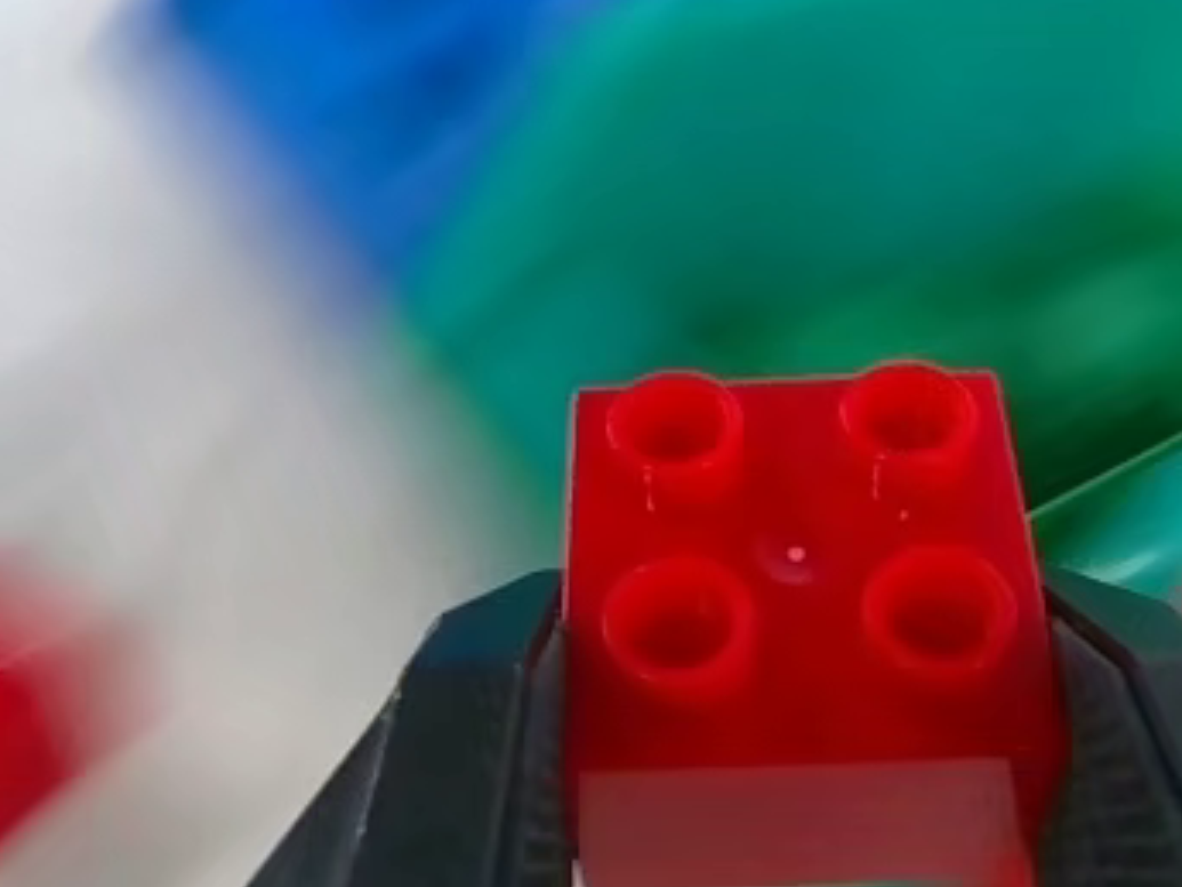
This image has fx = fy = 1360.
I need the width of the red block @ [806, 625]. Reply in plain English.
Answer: About 3.1 centimetres across.
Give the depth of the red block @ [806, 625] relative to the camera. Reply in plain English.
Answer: Depth: 8.8 centimetres.
